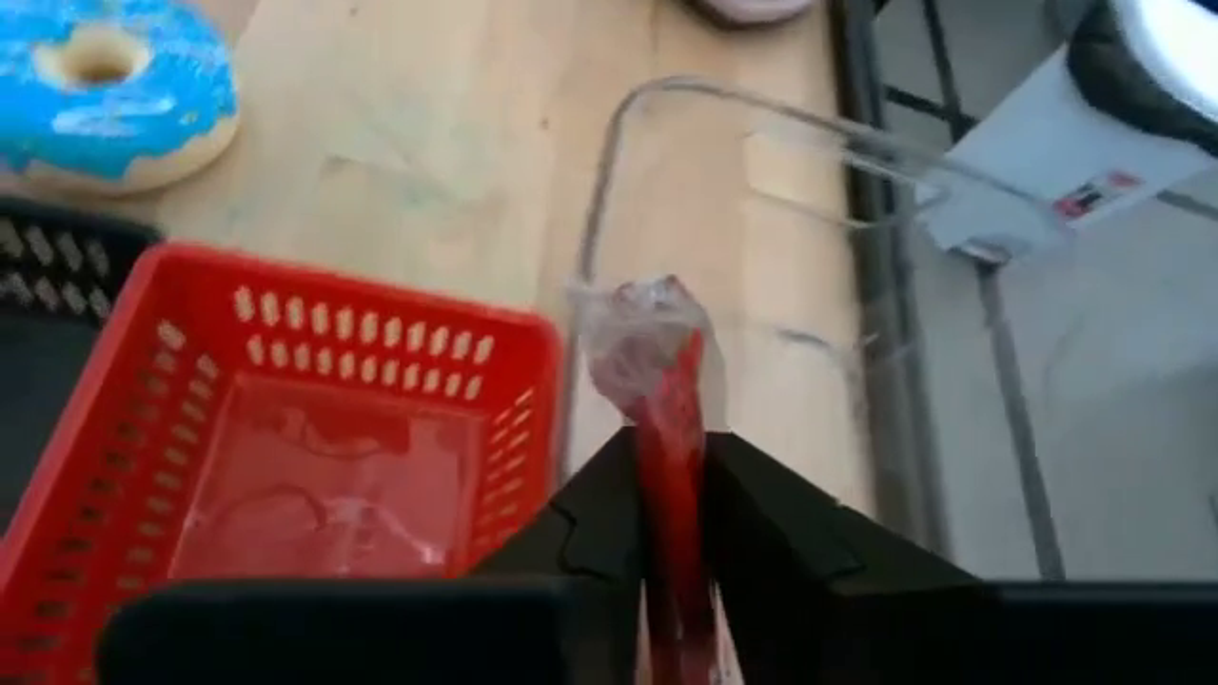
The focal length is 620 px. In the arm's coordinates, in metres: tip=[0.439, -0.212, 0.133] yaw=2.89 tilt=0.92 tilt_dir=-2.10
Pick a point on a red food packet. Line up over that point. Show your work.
Red food packet: pixel (659, 410)
Spot straight below the gripper: (669, 450)
Offset right in the picture ≈ -0.009 m
Offset up in the picture ≈ 0.000 m
Picture right, in the arm's axes = (cos(yaw), sin(yaw)) = (cos(2.89), sin(2.89)) = (-0.969, 0.249)
Picture up, in the arm's axes = (-sin(yaw), cos(yaw)) = (-0.249, -0.969)
Move = offset right * picture right + offset up * picture up = -0.009 * (-0.969, 0.249) + 0.000 * (-0.249, -0.969) = (0.009, -0.002) m
Goal = tip + move = (0.439, -0.212) + (0.009, -0.002) = (0.448, -0.214) m
Distance to move = sqrt(0.009^2 + (-0.002)^2) = 0.009 m
Lined up before the move (within 0.02 m)? 0.009 < 0.02, so yes
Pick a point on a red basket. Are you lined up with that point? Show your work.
Red basket: pixel (286, 362)
Spot straight below the gripper: (669, 450)
Offset right in the picture ≈ -0.085 m
Offset up in the picture ≈ 0.054 m
Picture right, in the arm's axes = (cos(yaw), sin(yaw)) = (cos(2.89), sin(2.89)) = (-0.969, 0.249)
Picture up, in the arm's axes = (-sin(yaw), cos(yaw)) = (-0.249, -0.969)
Move = offset right * picture right + offset up * picture up = -0.085 * (-0.969, 0.249) + 0.054 * (-0.249, -0.969) = (0.069, -0.073) m
Goal = tip + move = (0.439, -0.212) + (0.069, -0.073) = (0.508, -0.285) m
Distance to move = sqrt(0.069^2 + (-0.073)^2) = 0.100 m
Lined up (within 0.02 m)? 0.100 >= 0.02, so no
